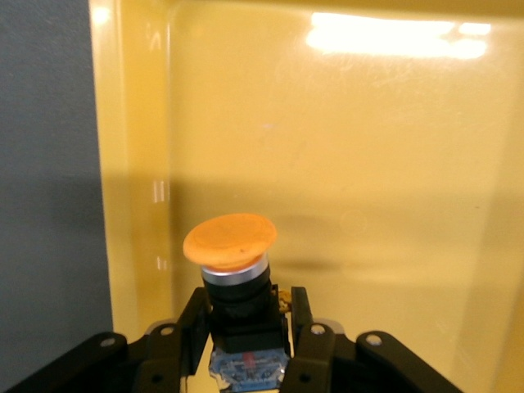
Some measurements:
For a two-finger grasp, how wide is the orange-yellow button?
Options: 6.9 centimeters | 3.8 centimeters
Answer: 3.8 centimeters
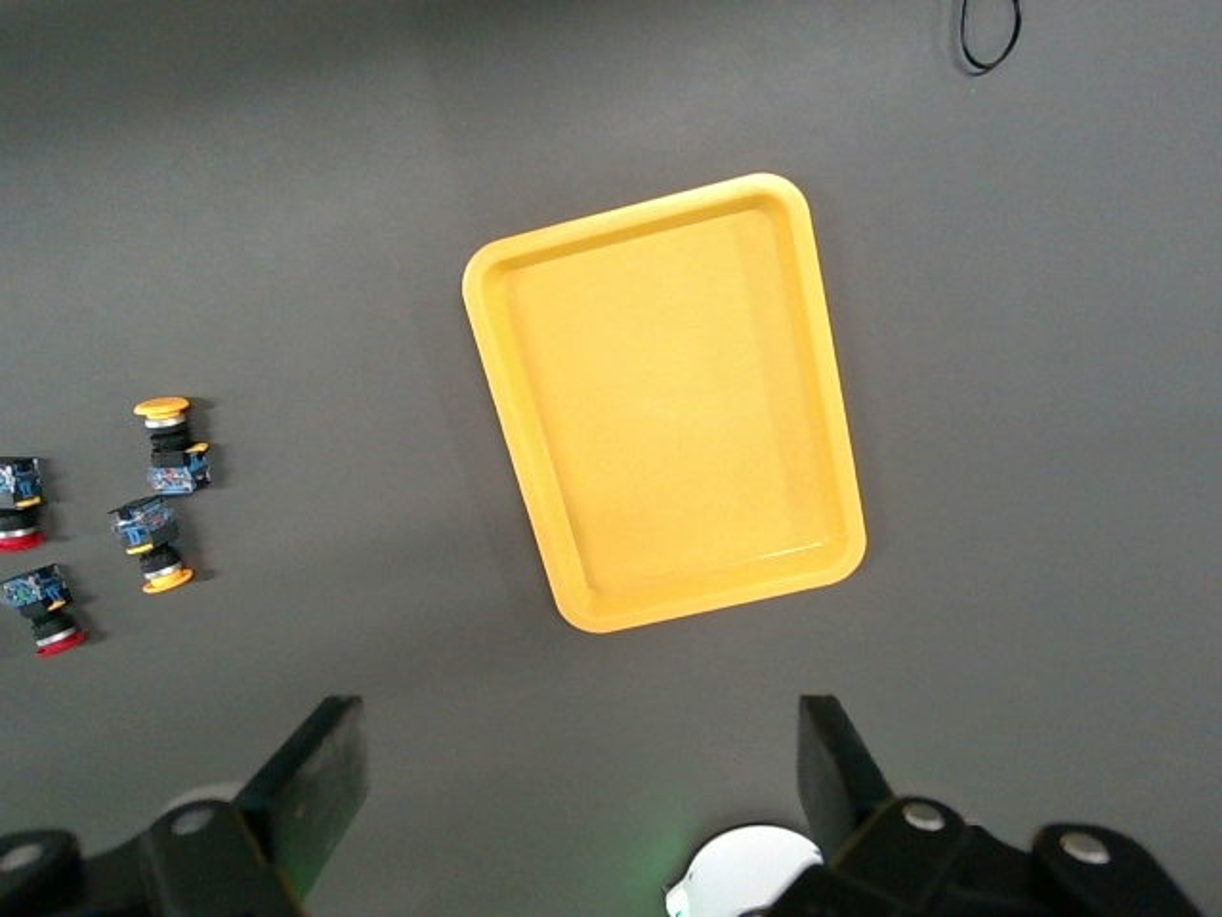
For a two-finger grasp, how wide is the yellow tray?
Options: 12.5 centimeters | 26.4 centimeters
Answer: 26.4 centimeters
